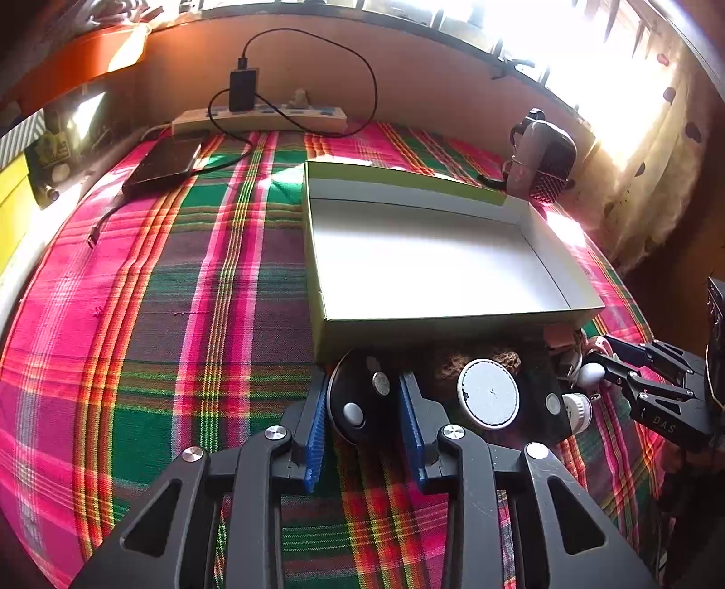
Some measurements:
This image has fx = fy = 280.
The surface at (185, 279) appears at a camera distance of 14.7 cm.
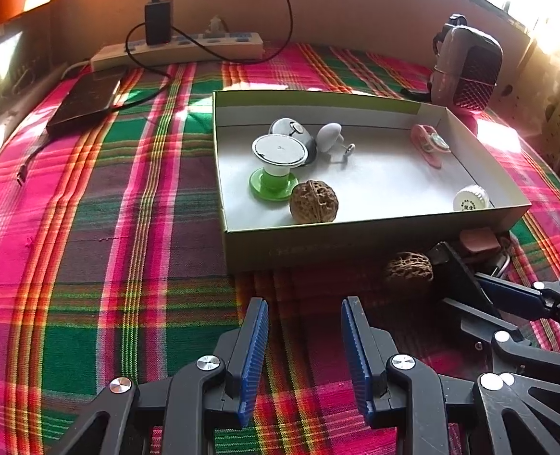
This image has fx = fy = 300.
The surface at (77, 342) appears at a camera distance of 11.9 cm.
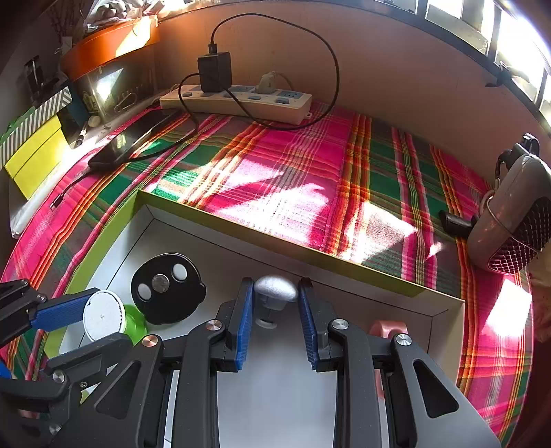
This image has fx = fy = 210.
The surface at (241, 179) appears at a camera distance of 18.9 cm.
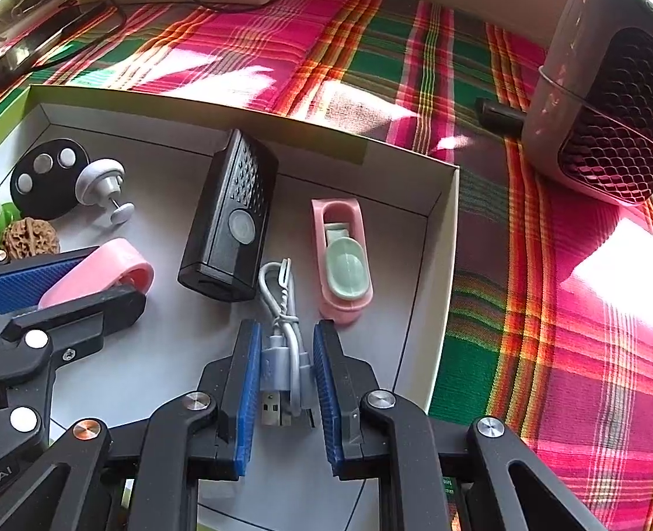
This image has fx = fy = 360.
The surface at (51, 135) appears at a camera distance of 16.5 cm.
